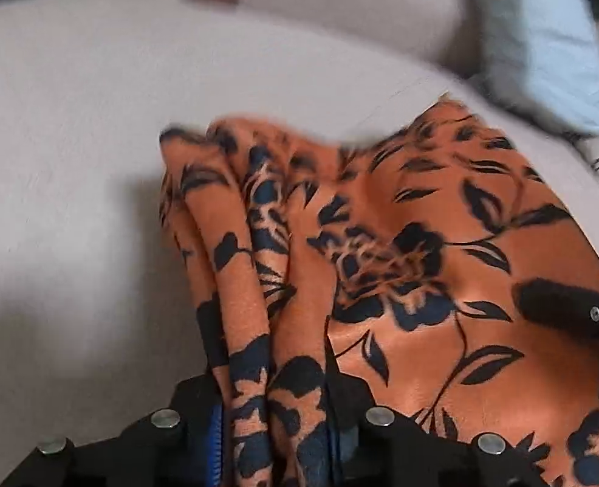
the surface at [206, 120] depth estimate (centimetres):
32.4
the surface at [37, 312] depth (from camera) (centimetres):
18.7
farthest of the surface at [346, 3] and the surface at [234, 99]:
surface at [346, 3]
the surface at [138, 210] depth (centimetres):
25.2
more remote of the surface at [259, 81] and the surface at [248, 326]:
surface at [259, 81]
